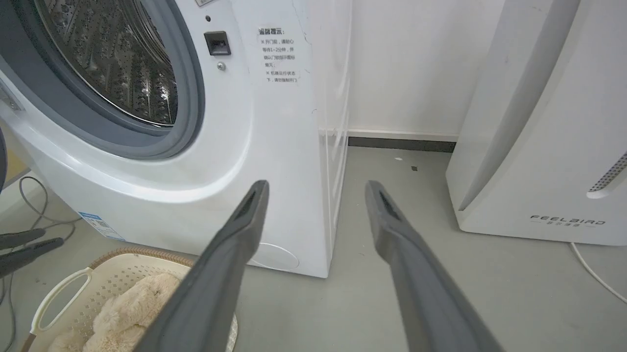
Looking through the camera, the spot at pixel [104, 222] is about 56.4 cm away.
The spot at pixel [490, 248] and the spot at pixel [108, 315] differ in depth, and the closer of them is the spot at pixel [108, 315].
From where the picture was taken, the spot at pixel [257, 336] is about 46.4 cm away.
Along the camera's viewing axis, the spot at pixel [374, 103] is 77.1 cm out.
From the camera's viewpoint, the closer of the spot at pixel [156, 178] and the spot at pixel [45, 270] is the spot at pixel [156, 178].
